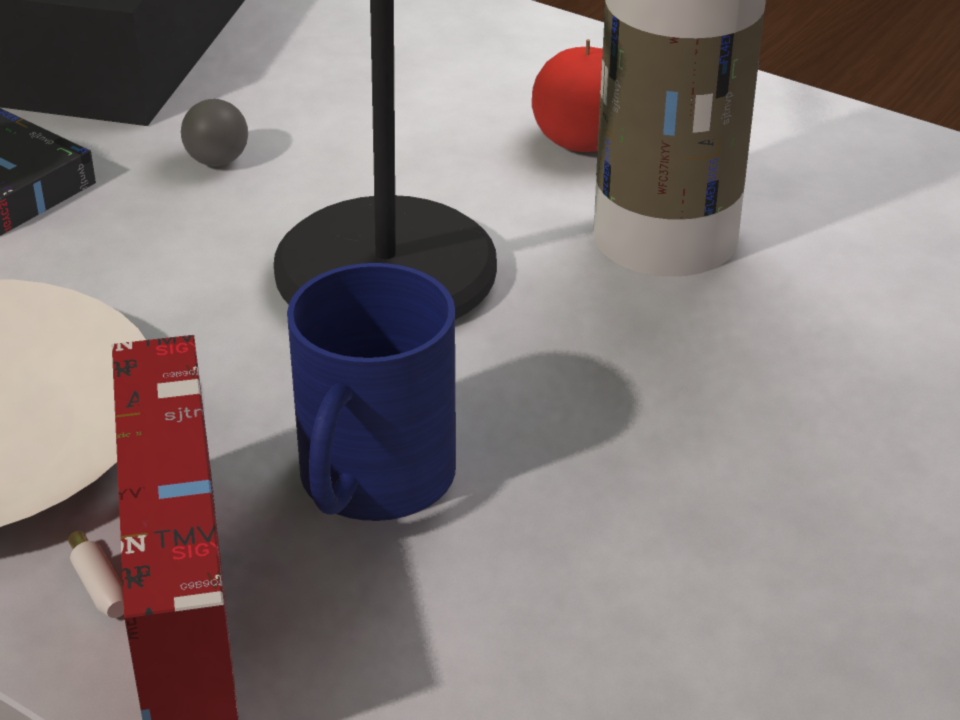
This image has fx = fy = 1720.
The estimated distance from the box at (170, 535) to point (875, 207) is 0.55 metres.
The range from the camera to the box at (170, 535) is 0.71 metres.
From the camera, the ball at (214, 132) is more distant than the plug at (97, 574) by 0.28 metres.
